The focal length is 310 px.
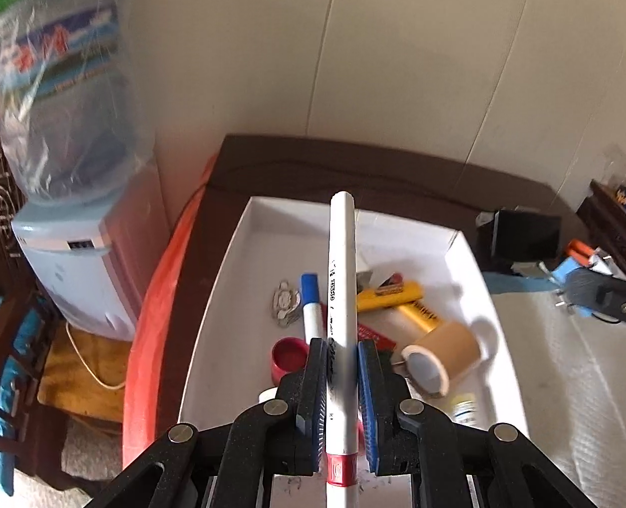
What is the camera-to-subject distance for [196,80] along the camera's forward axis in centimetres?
50.1

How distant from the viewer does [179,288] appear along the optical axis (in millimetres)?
281

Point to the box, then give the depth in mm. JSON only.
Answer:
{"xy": [224, 299], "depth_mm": 252}

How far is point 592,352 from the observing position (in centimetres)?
26.8

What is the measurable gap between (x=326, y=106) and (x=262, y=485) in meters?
0.619

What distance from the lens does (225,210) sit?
373 mm

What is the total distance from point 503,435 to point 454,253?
31.3 cm

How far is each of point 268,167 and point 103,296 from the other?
38.4 centimetres

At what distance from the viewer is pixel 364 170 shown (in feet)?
1.628

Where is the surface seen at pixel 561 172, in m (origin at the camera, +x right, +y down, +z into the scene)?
(0.712, -0.258, 0.664)

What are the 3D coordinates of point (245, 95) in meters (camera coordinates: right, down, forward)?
(-0.137, -0.310, 0.538)

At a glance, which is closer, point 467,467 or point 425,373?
point 467,467

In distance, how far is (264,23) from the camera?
0.440 metres

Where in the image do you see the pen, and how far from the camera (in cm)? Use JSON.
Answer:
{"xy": [342, 268], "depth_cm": 13.7}

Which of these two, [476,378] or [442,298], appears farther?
[442,298]

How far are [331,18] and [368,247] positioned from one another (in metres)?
0.433

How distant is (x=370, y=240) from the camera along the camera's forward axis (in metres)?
0.354

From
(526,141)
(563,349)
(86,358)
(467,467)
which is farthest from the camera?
(526,141)

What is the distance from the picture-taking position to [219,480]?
0.049 m
